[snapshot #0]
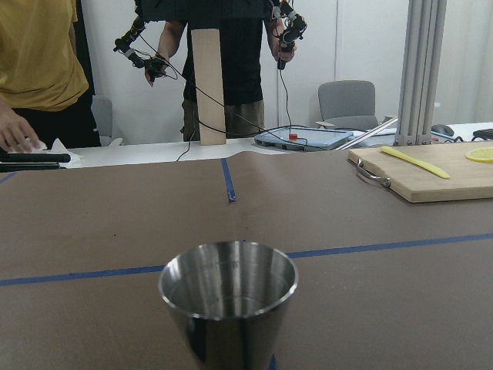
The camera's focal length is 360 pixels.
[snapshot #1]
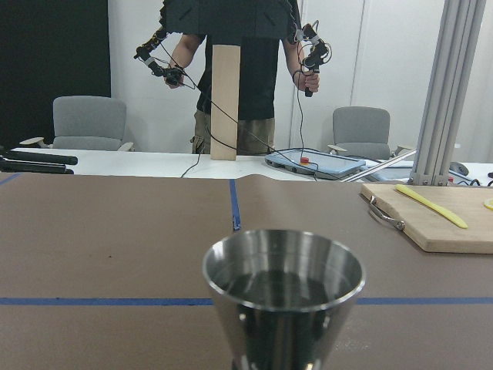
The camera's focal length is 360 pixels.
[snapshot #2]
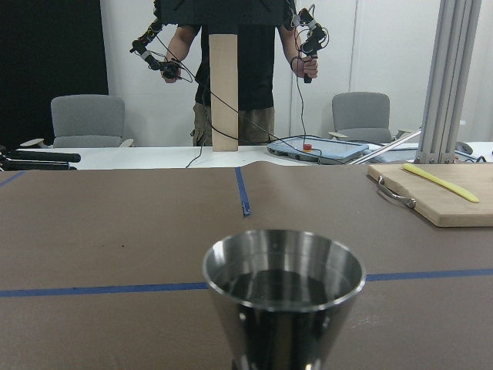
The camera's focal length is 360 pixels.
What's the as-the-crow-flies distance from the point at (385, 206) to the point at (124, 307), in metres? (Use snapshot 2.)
0.37 m.
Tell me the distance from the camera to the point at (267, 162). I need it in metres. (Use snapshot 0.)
0.68 m.
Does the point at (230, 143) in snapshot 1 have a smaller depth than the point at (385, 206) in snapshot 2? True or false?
False.
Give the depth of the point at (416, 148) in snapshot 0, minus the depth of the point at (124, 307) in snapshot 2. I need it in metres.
0.37 m.
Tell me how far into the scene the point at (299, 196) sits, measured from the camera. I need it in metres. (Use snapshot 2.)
0.55 m.
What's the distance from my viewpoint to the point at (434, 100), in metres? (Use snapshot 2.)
0.67 m.
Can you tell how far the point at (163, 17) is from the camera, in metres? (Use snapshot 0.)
1.18 m.
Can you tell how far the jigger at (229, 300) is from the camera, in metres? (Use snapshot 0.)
0.15 m.
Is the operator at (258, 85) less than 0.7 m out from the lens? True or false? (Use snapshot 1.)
False.
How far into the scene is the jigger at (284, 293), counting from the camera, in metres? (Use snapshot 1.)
0.24 m.
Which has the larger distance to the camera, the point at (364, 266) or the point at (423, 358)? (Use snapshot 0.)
The point at (364, 266).
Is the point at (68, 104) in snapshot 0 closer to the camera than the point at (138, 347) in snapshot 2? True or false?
False.
